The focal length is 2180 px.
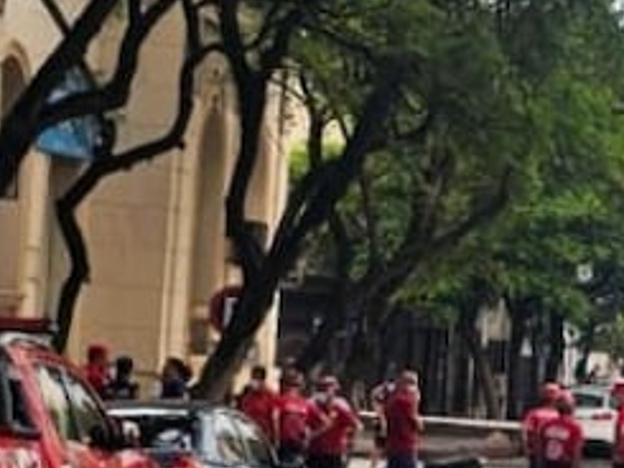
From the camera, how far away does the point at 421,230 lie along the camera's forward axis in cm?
3090

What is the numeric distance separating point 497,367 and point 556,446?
2017 inches

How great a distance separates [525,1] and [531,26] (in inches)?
24.6

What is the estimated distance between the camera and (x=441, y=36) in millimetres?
21060

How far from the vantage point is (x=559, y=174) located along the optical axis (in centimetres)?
2851

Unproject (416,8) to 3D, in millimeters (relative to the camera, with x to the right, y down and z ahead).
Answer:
(1026, -2201, 21501)

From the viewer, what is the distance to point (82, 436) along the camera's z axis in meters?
12.4

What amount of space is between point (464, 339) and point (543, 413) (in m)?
33.9

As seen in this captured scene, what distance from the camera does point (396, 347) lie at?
58972 mm

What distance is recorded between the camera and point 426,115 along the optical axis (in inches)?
962

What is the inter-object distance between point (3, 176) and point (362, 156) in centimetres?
932

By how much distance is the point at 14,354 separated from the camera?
11.8 m

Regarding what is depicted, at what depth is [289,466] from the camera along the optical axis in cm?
2308

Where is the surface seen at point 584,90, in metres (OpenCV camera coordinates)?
(2.83, -1.50, 22.71)

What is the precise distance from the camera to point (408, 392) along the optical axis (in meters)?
24.8

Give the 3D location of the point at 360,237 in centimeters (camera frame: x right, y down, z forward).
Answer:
(91, 7, 4085)

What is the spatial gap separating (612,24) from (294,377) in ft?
32.1
